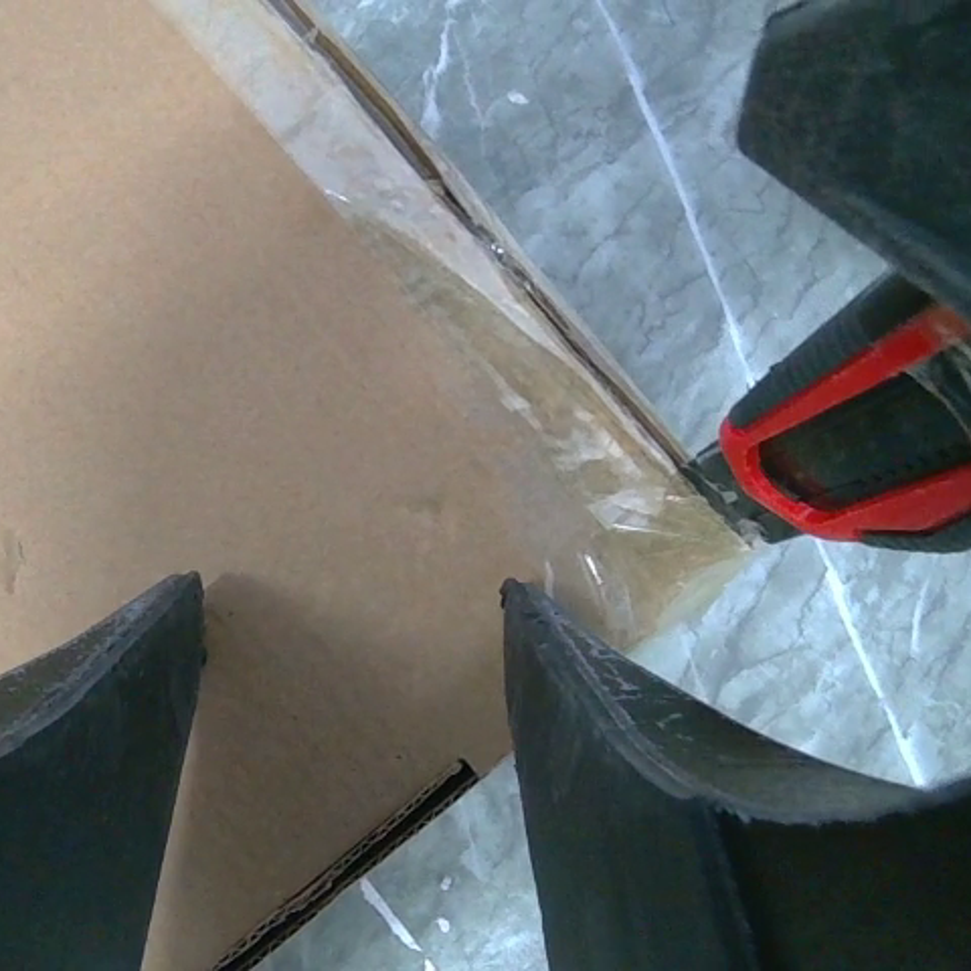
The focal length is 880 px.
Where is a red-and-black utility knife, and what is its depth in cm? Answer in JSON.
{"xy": [891, 446], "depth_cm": 11.1}
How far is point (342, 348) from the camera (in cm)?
16.3
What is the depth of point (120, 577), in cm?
15.4
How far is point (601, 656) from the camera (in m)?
0.105
